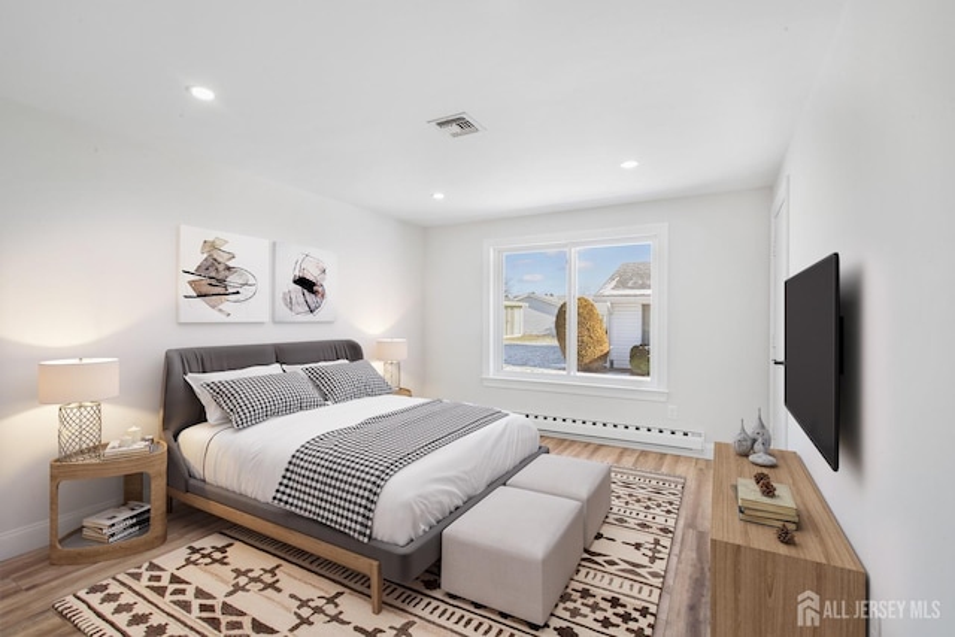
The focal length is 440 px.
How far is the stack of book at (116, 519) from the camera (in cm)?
252.0
